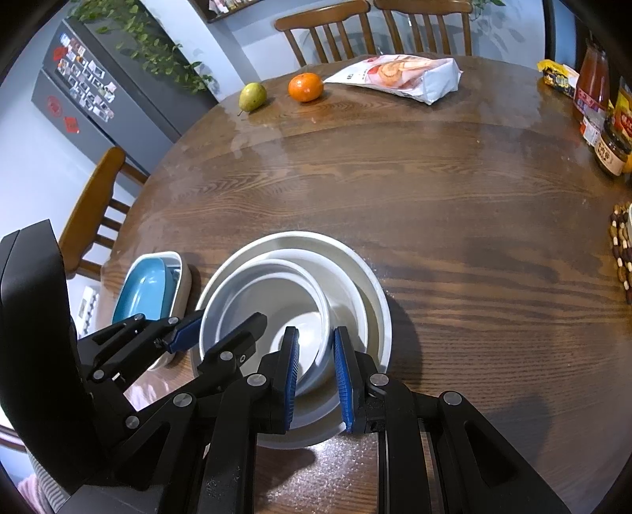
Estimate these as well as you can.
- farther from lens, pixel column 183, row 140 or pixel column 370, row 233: Pixel column 183, row 140
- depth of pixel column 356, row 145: 26.6 cm
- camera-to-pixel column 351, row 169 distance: 25.2 cm
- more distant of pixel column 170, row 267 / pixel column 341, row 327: Pixel column 170, row 267
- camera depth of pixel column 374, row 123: 27.6 cm
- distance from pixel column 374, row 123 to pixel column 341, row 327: 28.2 cm
